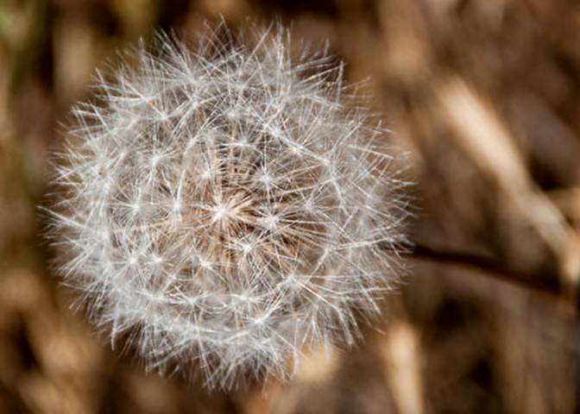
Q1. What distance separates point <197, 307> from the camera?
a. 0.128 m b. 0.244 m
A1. a. 0.128 m

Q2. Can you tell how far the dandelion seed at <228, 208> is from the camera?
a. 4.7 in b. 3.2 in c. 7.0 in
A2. a. 4.7 in

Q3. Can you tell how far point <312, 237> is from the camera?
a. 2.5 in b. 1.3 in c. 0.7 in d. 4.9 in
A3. d. 4.9 in

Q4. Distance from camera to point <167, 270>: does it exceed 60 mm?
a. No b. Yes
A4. b. Yes

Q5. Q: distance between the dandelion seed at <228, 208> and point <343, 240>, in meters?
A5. 0.015 m.

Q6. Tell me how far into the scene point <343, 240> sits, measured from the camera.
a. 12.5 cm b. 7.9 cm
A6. a. 12.5 cm

